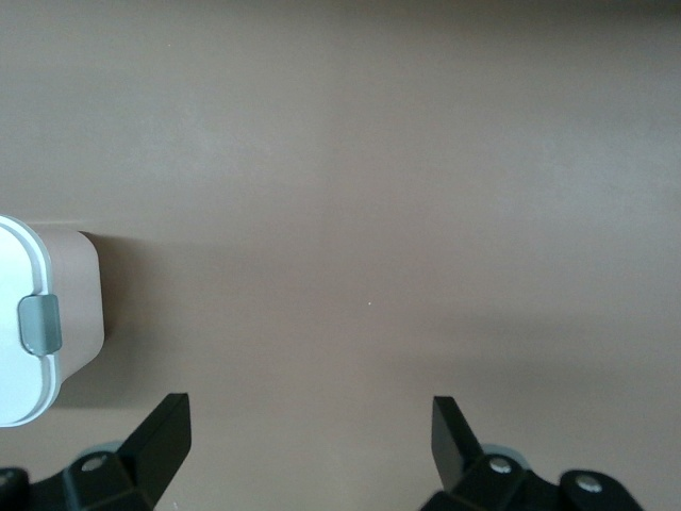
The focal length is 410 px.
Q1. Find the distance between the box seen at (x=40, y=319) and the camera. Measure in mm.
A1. 442 millimeters.

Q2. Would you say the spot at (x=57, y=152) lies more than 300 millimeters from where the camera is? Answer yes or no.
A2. Yes.

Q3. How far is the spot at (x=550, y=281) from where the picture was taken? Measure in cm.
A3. 57.9 centimeters.

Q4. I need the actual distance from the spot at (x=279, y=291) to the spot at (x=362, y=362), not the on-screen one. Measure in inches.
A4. 6.2 inches.

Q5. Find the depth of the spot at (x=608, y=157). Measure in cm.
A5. 55.8 centimeters.

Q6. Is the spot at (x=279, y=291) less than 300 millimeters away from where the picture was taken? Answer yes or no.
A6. No.

